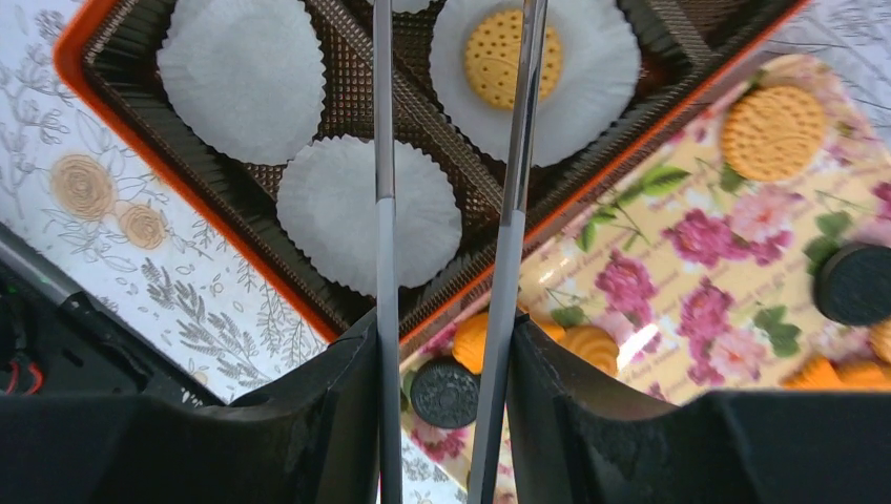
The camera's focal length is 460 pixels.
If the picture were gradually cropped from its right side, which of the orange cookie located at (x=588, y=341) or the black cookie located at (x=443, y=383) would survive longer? the black cookie
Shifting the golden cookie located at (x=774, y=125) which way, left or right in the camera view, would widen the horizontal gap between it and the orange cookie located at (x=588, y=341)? right
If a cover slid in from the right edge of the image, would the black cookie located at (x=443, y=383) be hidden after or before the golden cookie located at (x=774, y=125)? after
